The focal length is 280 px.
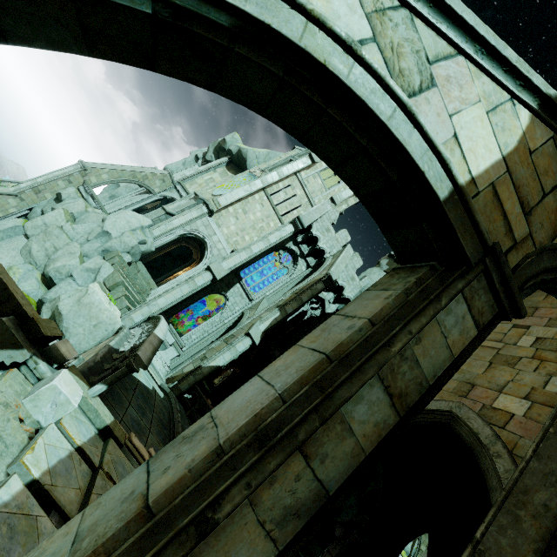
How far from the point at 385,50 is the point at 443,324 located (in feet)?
7.40

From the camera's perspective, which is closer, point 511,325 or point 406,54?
point 406,54

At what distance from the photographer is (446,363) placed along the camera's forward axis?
2307 mm

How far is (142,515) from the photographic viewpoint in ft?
5.05

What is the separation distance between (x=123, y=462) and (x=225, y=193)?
19.1 metres

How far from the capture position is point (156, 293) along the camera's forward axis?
751 inches

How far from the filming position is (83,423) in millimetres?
4500

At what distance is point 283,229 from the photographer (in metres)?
17.2

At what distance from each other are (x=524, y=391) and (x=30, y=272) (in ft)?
71.2

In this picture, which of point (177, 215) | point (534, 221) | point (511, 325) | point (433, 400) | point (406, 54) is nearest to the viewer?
point (406, 54)

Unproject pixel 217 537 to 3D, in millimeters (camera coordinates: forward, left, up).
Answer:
(1530, 337, -1423)

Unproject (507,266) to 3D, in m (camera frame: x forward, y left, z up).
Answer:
(2.55, -2.10, 0.11)

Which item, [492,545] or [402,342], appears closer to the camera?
[402,342]

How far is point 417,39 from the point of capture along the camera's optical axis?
2359 mm

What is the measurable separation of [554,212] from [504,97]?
1390 mm

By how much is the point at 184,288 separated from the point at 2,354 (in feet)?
33.3

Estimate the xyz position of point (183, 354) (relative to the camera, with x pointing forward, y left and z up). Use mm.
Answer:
(19500, 6673, -5332)

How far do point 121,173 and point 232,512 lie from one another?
27025 mm

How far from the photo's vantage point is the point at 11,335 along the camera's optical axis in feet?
14.0

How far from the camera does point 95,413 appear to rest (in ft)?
16.1

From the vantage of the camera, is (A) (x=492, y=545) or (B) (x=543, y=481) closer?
(A) (x=492, y=545)

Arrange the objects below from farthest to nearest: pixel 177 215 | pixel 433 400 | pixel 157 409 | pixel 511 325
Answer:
pixel 177 215 > pixel 157 409 > pixel 511 325 > pixel 433 400

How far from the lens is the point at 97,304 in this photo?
1228cm
